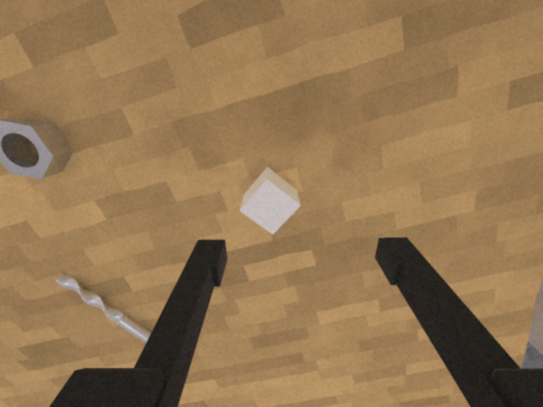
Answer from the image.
* **the spot at pixel [271, 281] depth:** 205 mm
* **greater camera distance (the spot at pixel [491, 287], the spot at pixel [273, 223]):** The spot at pixel [491, 287]
* **distance from camera to the nut at [22, 153]:** 153 mm
* **farther-by the spot at pixel [347, 376] vs the spot at pixel [348, 20]:** 128 mm
* **distance from the cube at [270, 201] to the nut at [22, 153]:** 161 mm
* **distance from camera to the cube at [270, 201]:** 146 mm
* **distance from the spot at pixel [348, 20] to the spot at pixel [450, 381]:** 358 mm
* **closer to camera (the spot at pixel [450, 381] vs the spot at pixel [226, 236]):** The spot at pixel [226, 236]
